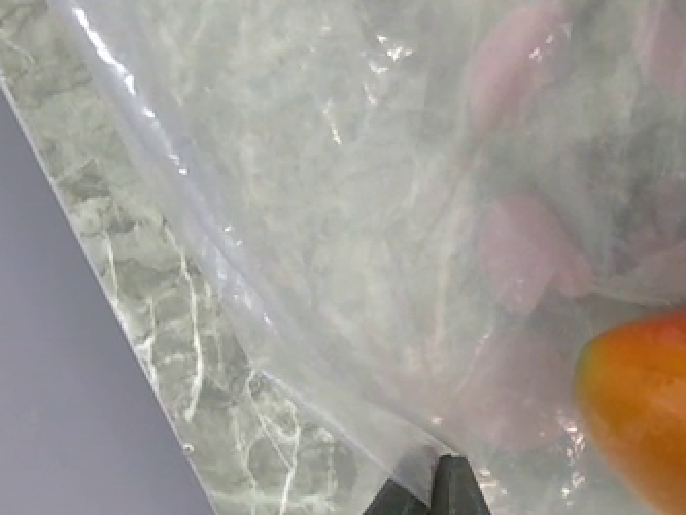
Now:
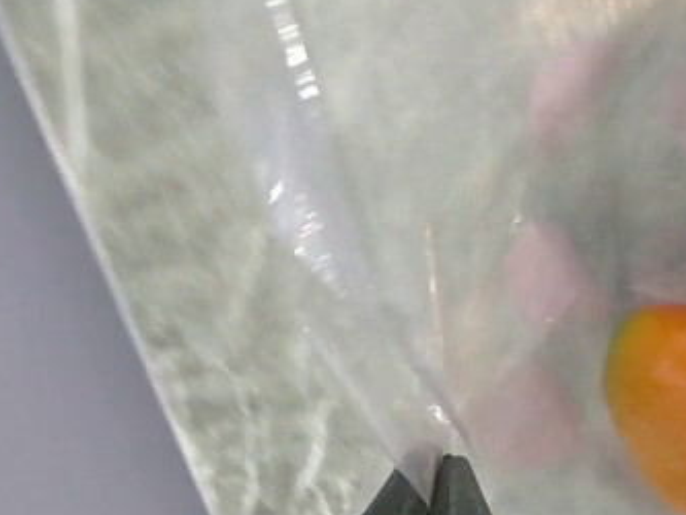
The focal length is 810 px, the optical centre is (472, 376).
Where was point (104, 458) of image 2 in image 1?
[25, 330]
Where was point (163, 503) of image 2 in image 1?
[99, 383]
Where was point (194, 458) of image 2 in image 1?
[131, 331]
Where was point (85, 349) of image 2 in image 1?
out of view
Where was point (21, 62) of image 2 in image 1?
out of view
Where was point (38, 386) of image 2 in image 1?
out of view
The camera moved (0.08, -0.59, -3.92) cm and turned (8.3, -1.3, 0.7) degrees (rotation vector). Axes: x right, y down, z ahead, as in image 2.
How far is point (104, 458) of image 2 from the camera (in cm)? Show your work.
Match in image 1: (25, 330)
Lens distortion: small
With the camera's turn undone = (25, 330) rotated by (-8.3, 1.3, -0.7) degrees = (48, 453)
Parallax in x = 48 - 104 = -56 px
Pixels from centre = 48 - 472 = -424 px
Depth = (focal length * move right - pixels from centre * move ahead) / parallax = (810 * 0.08 - (-424) * (-3.92)) / (-56) = (64.8 - 1662.08) / (-56) = -1597.28 / (-56) = 28.5 cm
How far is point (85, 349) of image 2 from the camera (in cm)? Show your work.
Match in image 1: out of view, so can't triangulate
Depth by eye ~ 27.0 cm
